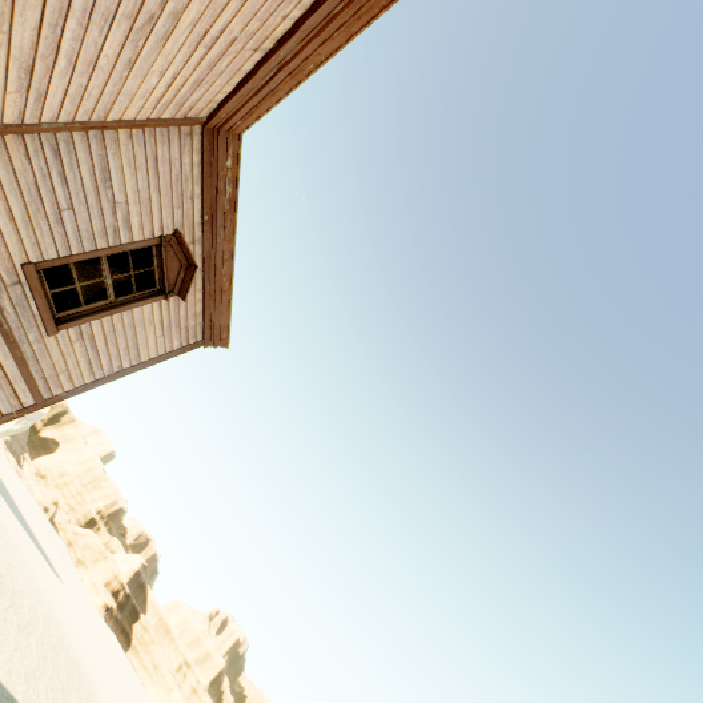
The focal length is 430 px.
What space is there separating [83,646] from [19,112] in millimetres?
40500

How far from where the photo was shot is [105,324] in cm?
714

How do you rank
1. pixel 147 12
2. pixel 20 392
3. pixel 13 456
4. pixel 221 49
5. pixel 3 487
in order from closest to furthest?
pixel 147 12, pixel 221 49, pixel 20 392, pixel 3 487, pixel 13 456

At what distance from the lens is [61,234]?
18.9 feet

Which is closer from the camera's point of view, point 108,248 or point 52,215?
point 52,215

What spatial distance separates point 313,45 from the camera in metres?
4.53

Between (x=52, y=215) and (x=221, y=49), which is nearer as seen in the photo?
(x=221, y=49)

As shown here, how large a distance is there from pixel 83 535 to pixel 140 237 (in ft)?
287

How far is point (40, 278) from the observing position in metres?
5.99

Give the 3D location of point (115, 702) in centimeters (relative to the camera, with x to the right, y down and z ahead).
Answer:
(-1756, 2615, 3106)

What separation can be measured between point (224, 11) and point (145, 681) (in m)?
103

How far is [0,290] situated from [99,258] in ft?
4.30

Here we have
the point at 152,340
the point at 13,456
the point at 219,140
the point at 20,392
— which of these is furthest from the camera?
the point at 13,456

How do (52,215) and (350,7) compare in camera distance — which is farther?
(52,215)

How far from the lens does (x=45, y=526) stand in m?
59.1

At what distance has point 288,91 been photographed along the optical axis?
5.30 m

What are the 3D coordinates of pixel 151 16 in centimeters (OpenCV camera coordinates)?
(-158, -264, 359)

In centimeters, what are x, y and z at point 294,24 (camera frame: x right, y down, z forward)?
(-54, -311, 427)

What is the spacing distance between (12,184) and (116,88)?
1.72m

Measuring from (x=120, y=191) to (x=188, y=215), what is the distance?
108cm

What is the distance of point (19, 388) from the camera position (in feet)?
22.4

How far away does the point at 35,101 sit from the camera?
4.32 metres

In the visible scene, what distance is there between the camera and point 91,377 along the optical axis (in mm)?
7667
